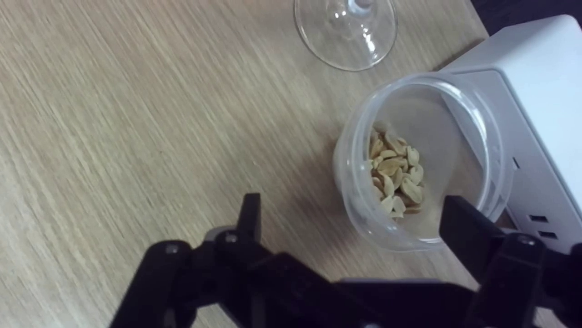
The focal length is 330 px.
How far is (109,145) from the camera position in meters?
0.18

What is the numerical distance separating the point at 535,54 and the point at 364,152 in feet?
0.45

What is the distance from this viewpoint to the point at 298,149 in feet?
0.71

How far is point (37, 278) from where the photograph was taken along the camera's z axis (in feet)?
0.56

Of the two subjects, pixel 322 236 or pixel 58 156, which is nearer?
pixel 58 156

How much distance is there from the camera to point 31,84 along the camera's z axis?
0.18 m

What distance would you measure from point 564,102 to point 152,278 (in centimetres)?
25.0

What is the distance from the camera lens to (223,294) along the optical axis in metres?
0.12

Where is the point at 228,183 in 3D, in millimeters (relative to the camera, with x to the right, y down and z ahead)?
(-38, 11, 202)

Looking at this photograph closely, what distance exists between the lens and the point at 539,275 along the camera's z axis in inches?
3.53

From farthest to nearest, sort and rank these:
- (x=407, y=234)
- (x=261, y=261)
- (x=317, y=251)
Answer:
(x=317, y=251)
(x=407, y=234)
(x=261, y=261)

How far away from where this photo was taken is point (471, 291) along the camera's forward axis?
9.2 cm

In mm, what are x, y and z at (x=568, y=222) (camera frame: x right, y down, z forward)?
(180, 37, 218)

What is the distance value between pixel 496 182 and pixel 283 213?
4.83 inches

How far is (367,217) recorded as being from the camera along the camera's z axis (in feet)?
0.53

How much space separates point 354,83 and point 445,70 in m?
0.07

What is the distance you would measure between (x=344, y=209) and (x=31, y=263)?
17.7 centimetres

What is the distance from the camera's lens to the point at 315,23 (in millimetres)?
226

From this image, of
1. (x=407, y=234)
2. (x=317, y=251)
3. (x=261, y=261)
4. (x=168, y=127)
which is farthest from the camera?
(x=317, y=251)

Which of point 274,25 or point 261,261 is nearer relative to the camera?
point 261,261

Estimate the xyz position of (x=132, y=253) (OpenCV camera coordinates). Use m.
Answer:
(-0.087, 0.049, 0.184)

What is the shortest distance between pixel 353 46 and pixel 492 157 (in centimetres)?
11.4

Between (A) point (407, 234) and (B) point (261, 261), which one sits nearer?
(B) point (261, 261)
